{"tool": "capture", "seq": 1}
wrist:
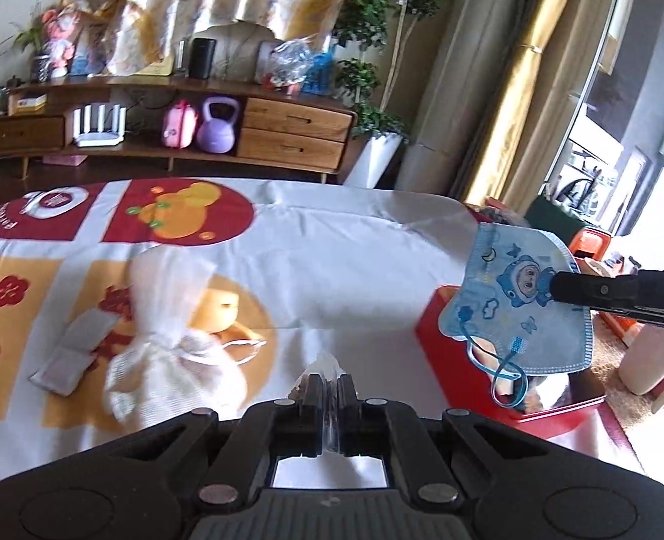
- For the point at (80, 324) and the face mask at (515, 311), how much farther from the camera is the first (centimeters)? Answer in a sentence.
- Seen from the camera, the point at (80, 324) lies further off than the face mask at (515, 311) by about 8.2 cm.
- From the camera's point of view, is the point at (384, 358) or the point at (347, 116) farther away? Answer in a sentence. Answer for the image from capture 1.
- Of the point at (347, 116) and the point at (384, 358), the camera is farther from the point at (347, 116).
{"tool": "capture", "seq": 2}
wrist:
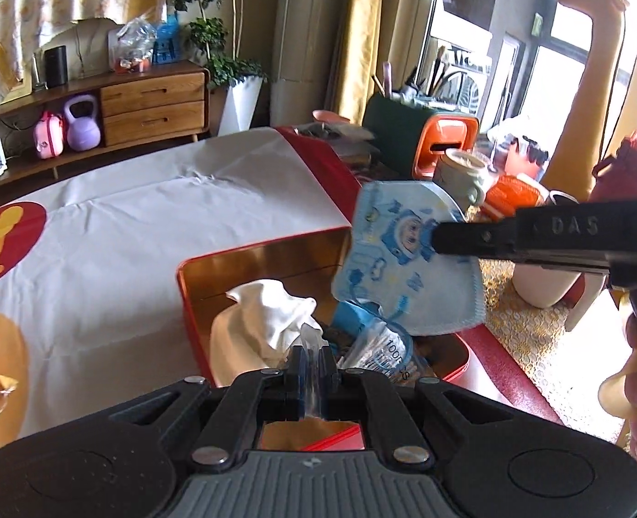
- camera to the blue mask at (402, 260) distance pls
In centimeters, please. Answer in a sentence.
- Measured from the camera, the blue mask at (402, 260) is 19.0 cm away.
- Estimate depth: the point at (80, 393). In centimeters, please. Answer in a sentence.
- In camera coordinates, the point at (80, 393) has a depth of 21.7 cm.
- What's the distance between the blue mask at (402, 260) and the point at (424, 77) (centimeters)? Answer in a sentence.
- The distance separating the blue mask at (402, 260) and the point at (424, 77) is roughly 176.5 cm.
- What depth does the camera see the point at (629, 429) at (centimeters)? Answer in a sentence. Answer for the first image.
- From where the picture was taken, the point at (629, 429) is about 36.8 cm away.
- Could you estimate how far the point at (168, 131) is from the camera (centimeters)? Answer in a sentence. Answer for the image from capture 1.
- The point at (168, 131) is at a depth of 148.1 cm.
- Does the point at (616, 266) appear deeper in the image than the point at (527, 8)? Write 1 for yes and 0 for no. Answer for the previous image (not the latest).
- 1
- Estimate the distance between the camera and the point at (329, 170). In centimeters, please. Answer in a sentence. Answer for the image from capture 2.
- As far as I can tell, the point at (329, 170) is 48.1 cm from the camera.
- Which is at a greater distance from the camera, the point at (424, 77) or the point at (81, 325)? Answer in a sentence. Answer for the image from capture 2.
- Of the point at (424, 77) and the point at (81, 325), the one with the larger depth is the point at (424, 77).
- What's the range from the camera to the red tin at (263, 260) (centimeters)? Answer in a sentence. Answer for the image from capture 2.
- From the lens, the red tin at (263, 260) is about 31.4 cm away.
